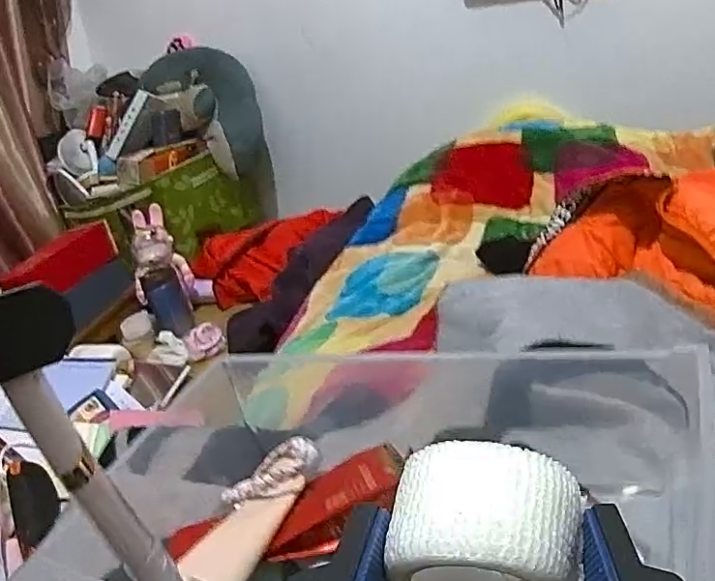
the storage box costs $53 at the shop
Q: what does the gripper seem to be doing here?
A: it seems to be holding a white textured roll over a clear plastic bin, maybe to put it in or take it out.
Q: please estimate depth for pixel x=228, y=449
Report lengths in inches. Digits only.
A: 13.0
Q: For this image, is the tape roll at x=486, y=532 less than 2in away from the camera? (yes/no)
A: No.
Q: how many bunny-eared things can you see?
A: just one
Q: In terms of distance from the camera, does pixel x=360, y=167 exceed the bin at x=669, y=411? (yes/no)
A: Yes.
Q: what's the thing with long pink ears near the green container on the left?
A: it looks like a pink bunny figure or toy.
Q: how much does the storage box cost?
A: $53
